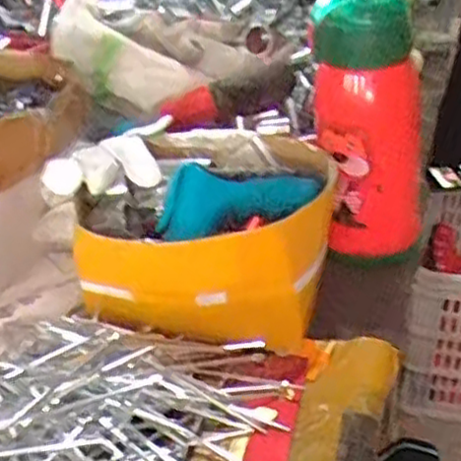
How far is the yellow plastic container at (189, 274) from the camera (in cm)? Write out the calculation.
Edge pixels: (71, 249), (327, 249)
Physical size ≈ 18.6 cm
Size in pixels = 327 - 71 = 256 px
Focal length ≈ 720 px
Distance = focal length * physical size / size in pixels = 720 * 18.6 / 256 = 52.3 cm
